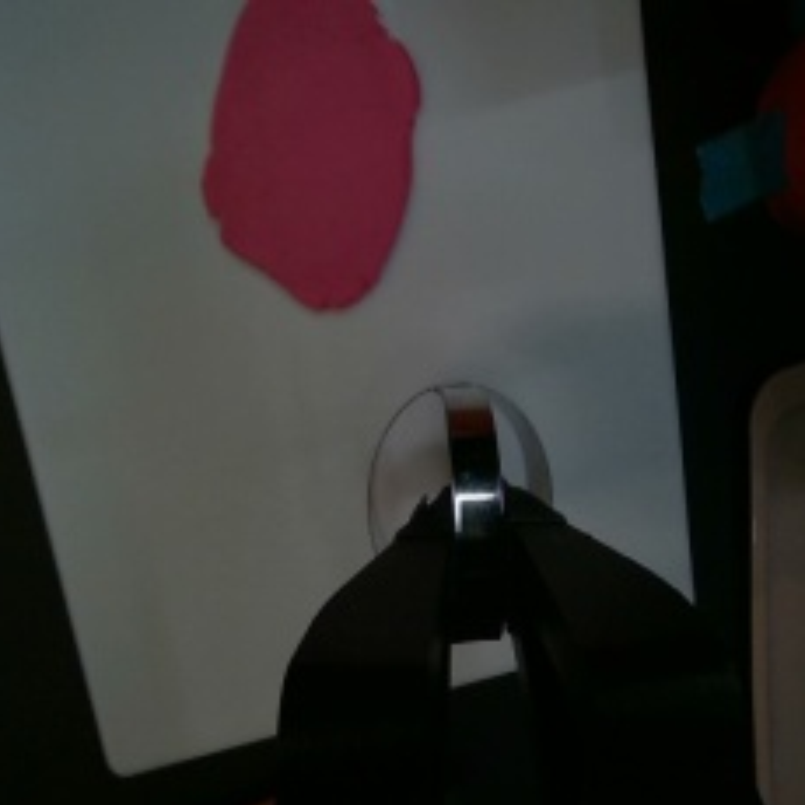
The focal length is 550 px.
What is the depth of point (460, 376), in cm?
21.8
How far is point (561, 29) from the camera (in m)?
0.206
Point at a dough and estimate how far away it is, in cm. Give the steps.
Pixel: (313, 159)
Endpoints: (210, 143), (412, 162)
Span in the image = √((412 − 210)² + (162 − 143)²) = 203 px
Real span ≈ 7.6 cm
Depth = focal length × real span / span in the image = 550 × 7.6 / 203 = 20.6 cm
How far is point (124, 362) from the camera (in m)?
0.209
